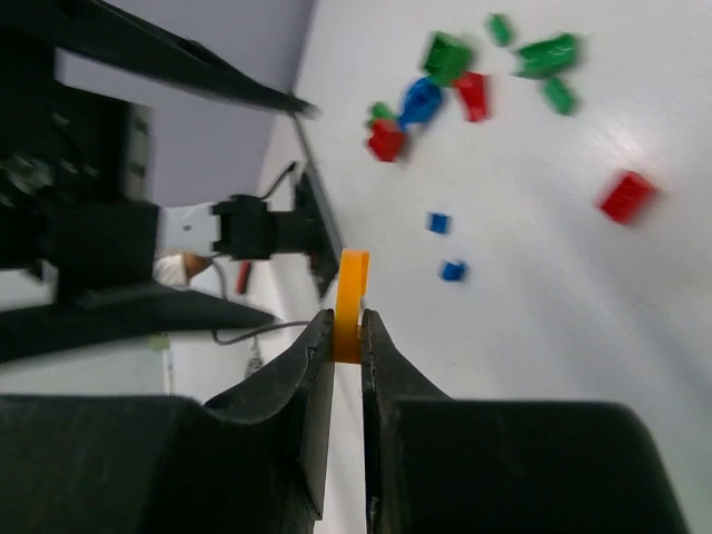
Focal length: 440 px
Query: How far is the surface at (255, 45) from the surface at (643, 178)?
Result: 65.4 cm
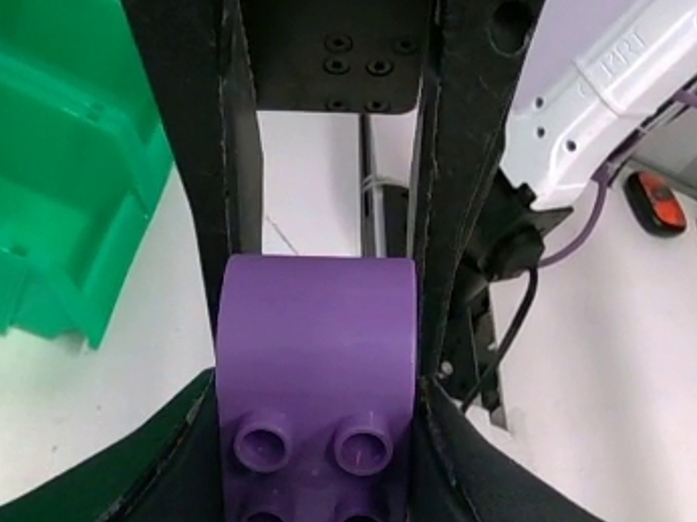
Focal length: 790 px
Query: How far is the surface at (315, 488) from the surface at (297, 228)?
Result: 49.5 cm
